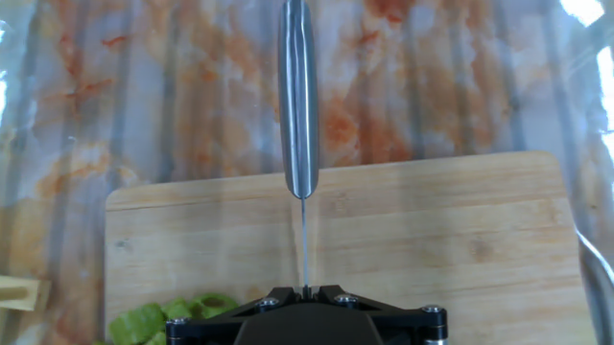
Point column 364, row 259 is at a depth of 31 cm.
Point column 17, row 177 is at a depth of 34 cm.
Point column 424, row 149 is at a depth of 35 cm.
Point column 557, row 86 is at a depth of 36 cm.
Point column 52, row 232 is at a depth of 33 cm.
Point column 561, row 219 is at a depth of 31 cm.
